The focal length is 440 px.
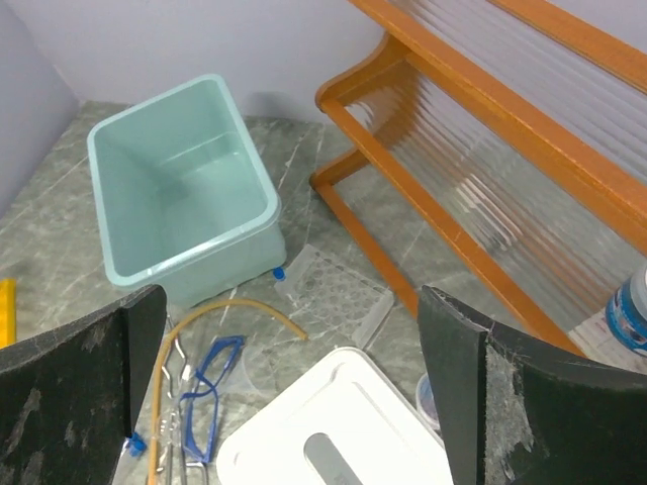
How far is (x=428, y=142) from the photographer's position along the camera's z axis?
19.48 inches

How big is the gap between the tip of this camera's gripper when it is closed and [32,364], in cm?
8.2

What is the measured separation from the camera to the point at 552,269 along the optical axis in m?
0.40

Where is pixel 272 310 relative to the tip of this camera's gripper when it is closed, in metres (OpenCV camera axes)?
(-0.057, 0.073, 0.433)

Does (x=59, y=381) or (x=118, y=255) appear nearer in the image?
(x=59, y=381)

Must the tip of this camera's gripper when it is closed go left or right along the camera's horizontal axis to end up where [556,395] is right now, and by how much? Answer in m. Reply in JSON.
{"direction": "right", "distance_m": 0.047}

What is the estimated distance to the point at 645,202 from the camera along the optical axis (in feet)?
0.86

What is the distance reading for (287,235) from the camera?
0.64 meters

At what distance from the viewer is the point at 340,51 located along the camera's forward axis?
59.7 centimetres

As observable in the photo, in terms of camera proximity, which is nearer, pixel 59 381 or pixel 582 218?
pixel 59 381

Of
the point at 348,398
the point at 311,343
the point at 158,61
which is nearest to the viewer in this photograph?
the point at 348,398

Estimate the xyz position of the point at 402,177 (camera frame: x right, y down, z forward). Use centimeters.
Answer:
(8.2, -6.8, 45.9)

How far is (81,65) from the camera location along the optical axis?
81.1 cm

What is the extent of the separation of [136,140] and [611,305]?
62.6 centimetres

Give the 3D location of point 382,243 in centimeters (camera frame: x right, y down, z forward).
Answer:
(8.0, 0.1, 60.4)

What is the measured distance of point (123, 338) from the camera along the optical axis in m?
0.12

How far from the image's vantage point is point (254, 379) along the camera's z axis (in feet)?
1.79

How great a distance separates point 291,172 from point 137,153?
0.790ft

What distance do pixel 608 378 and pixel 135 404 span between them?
0.375ft

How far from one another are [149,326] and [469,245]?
0.34 meters

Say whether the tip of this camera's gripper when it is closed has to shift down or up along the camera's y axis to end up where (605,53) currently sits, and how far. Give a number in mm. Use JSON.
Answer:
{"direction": "up", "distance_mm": 155}

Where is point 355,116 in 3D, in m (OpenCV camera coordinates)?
(0.039, -0.155, 0.540)

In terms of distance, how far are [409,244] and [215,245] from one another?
0.26m

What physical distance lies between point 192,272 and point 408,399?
0.29m

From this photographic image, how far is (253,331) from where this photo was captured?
1.890ft

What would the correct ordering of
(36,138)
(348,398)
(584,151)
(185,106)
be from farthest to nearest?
(36,138) → (185,106) → (348,398) → (584,151)

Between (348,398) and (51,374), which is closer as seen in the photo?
(51,374)
